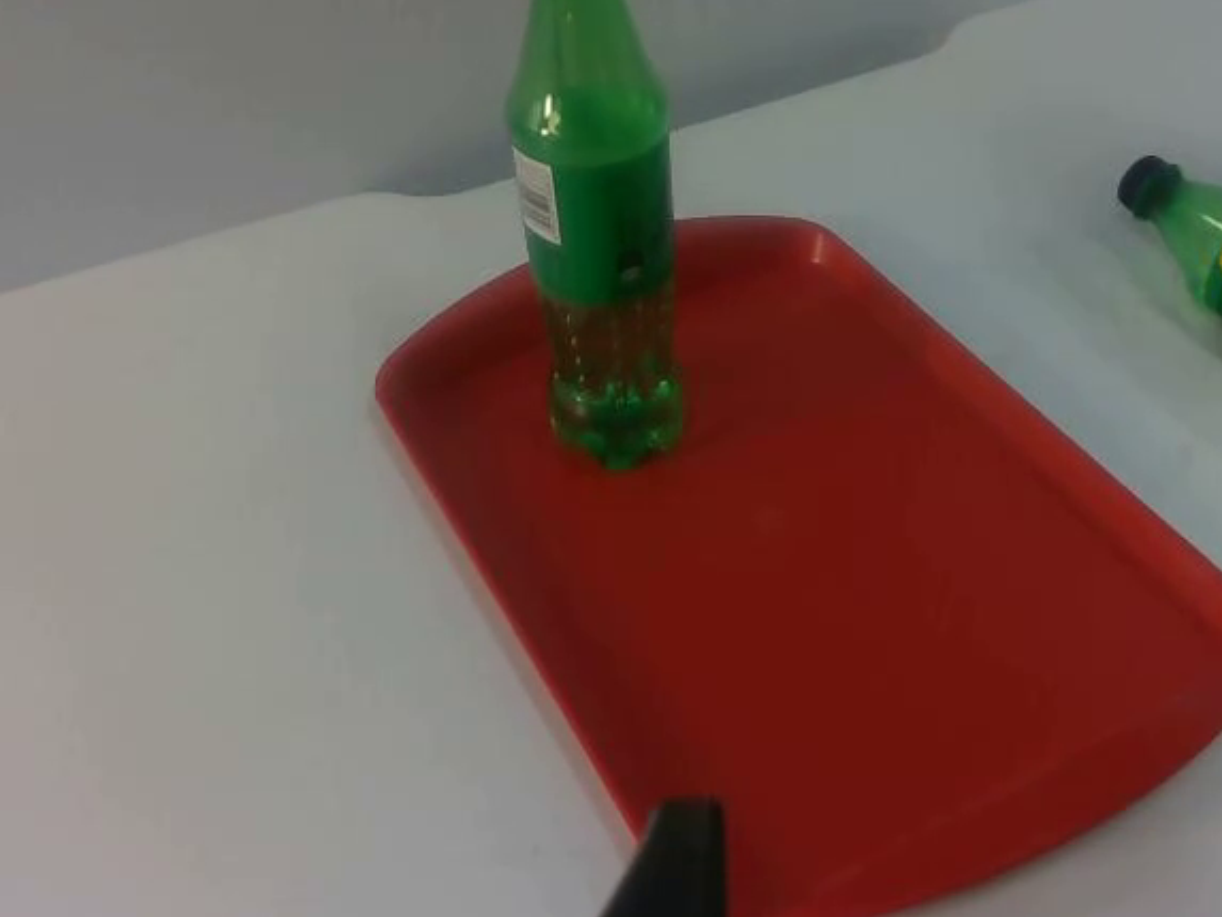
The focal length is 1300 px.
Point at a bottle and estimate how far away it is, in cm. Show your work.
Position in the image: (585, 103)
Endpoints: (525, 233), (672, 225)
Span in the image = √((672 − 525)² + (233 − 225)²) = 147 px
Actual span ≈ 5.7 cm
Distance = focal length × actual span / span in the image = 1300 × 5.7 / 147 = 50.4 cm
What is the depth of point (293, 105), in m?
0.704
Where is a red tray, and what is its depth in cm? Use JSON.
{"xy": [879, 619], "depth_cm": 52.7}
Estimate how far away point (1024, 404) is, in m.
0.601
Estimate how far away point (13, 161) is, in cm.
65.3
